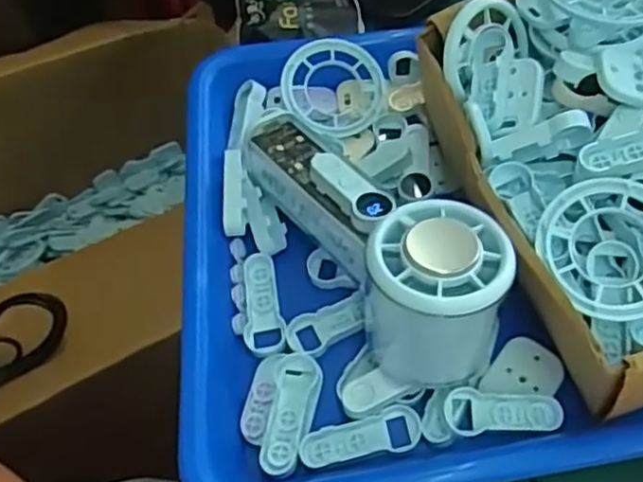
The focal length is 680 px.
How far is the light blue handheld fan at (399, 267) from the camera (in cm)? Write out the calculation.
Endpoints: (287, 116), (465, 384)
Real span: about 14.4 cm
Span in pixels = sqrt((465 - 287)^2 + (384 - 116)^2) = 322 px
Distance from the camera = focal length * real span / span in pixels = 680 * 14.4 / 322 = 30.4 cm
